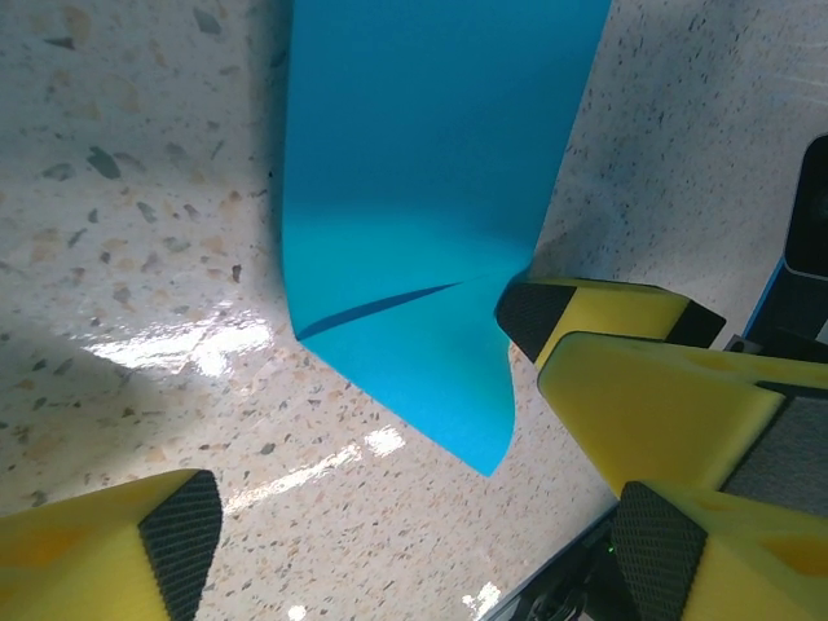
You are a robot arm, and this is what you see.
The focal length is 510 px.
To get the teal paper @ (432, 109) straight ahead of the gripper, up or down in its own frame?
Up.

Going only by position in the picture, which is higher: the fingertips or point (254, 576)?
The fingertips.

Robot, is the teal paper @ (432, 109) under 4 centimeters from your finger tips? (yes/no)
No.

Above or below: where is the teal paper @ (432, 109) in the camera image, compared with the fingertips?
Above.

